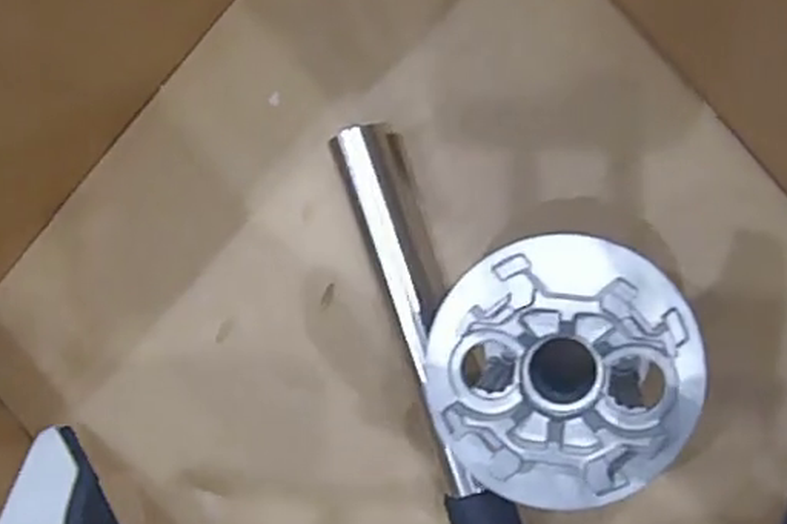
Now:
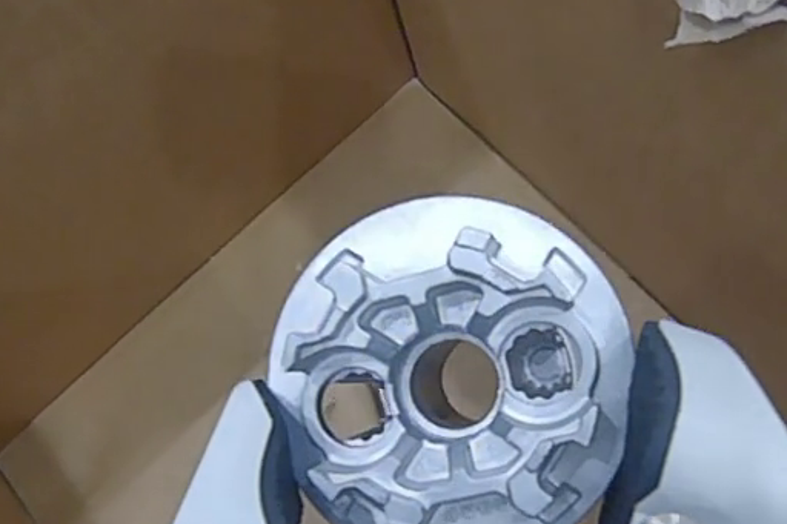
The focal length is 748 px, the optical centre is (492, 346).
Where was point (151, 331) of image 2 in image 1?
[107, 188]
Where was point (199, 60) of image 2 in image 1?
out of view
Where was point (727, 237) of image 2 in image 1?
out of view
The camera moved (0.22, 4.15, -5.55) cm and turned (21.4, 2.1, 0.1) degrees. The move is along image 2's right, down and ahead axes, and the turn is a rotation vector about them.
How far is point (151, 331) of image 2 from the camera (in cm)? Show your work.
In image 1: (107, 188)
Lens distortion: small
Without the rotation = (107, 188) rotated by (-21.4, -2.1, -0.1) degrees = (75, 471)
Parallax in y = 471 - 331 = 140 px
Pixels from centre = 471 - 346 = 125 px
Depth = (focal length * move down - pixels from centre * move ahead) / parallax = (748 * 4.15 - 125 * (-5.55)) / 140 = (3104.2 - (-693.75)) / 140 = 3797.95 / 140 = 27.1 cm
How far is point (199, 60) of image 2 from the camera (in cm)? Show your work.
In image 1: out of view, so can't triangulate
Depth ≈ 20.9 cm
